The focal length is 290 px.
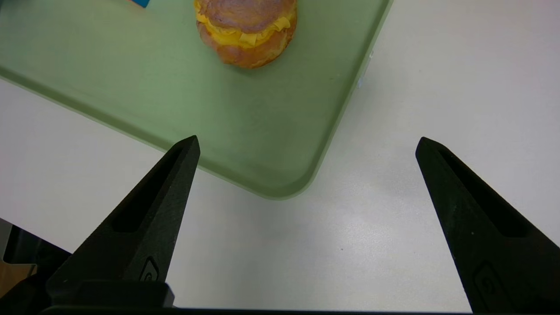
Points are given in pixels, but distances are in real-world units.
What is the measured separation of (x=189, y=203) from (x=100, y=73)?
0.464 ft

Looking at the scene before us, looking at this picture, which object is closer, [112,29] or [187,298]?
[112,29]

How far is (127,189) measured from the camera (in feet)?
0.875

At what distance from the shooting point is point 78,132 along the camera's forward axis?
26.7 centimetres

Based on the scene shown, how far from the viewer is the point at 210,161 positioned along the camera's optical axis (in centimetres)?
25.0

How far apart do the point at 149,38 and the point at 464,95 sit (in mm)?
262

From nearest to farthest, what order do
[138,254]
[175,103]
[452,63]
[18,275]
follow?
[138,254], [452,63], [175,103], [18,275]

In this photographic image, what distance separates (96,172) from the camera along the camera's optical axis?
26.9cm

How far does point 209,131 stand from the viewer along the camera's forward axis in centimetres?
24.7

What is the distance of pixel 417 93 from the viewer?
8.70 inches

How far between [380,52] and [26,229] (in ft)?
1.239

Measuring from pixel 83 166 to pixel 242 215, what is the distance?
0.527 feet

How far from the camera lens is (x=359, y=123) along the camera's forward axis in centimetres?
23.0

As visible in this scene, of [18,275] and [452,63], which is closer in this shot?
[452,63]

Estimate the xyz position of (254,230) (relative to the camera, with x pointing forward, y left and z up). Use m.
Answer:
(0.253, 0.022, -0.065)

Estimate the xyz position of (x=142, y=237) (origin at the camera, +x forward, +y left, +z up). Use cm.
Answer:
(6.8, 3.3, -1.9)

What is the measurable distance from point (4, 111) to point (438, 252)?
1.371 feet

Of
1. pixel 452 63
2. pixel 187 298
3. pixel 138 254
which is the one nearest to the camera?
pixel 138 254

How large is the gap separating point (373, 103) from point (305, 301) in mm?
181

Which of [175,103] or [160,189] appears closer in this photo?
[160,189]

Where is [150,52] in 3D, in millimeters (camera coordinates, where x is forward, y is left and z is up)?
(247, 112, 91)

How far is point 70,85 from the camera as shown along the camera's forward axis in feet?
0.857

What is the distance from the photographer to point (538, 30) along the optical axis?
0.204 metres
